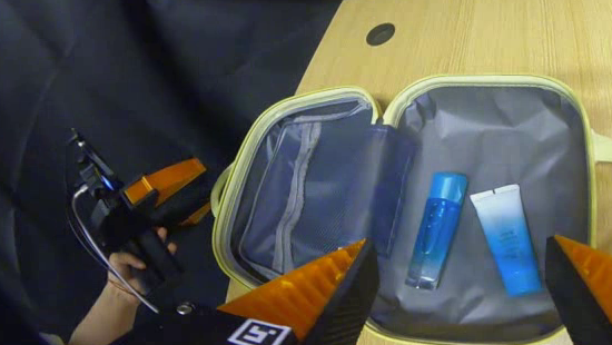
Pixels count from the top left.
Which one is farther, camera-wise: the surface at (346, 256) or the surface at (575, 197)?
The surface at (575, 197) is farther.

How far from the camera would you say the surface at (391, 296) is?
Looks like 0.361 m.

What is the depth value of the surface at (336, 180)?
The camera is 0.442 m from the surface at (336, 180).

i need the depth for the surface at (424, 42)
0.504 m from the camera.

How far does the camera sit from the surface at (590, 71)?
Estimated at 0.313 m.

